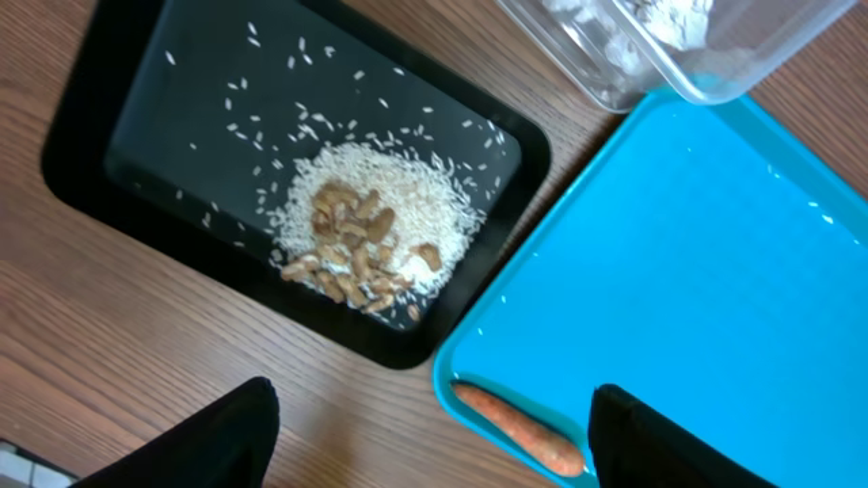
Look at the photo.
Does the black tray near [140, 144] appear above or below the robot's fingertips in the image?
above
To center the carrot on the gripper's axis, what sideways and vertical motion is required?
right 8.5 cm; down 21.4 cm
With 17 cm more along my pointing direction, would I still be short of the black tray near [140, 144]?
yes
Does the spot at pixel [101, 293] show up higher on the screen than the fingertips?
yes
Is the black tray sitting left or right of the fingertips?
left
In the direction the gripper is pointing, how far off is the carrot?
16.6 cm
